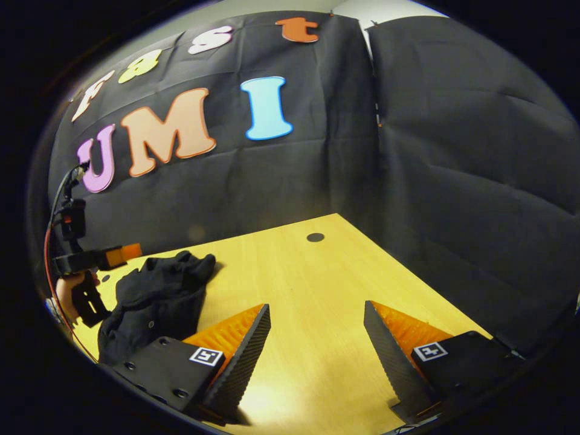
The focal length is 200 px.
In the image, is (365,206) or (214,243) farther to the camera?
(365,206)

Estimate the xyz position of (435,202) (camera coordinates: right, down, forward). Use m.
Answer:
(0.549, -0.083, 0.611)

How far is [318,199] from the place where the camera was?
756 millimetres

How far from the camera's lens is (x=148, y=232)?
0.65 m

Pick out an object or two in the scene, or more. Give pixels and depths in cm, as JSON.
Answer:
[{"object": "garment", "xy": [151, 302], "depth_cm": 31.3}]

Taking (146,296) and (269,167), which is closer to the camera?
(146,296)

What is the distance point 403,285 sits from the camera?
30.1 cm

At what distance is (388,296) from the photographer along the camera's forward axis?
0.29 meters

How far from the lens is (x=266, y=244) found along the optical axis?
585 mm

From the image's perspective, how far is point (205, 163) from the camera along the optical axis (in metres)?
0.63

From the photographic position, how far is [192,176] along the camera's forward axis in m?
0.64

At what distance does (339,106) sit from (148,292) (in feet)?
2.99

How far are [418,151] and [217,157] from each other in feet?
2.47

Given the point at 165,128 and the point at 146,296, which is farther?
the point at 165,128

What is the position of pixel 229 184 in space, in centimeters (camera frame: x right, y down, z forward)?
(-21.2, -13.4, 67.4)

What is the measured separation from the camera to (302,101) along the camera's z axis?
63.0cm

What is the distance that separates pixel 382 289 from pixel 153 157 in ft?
2.71

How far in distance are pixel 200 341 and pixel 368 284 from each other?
330mm
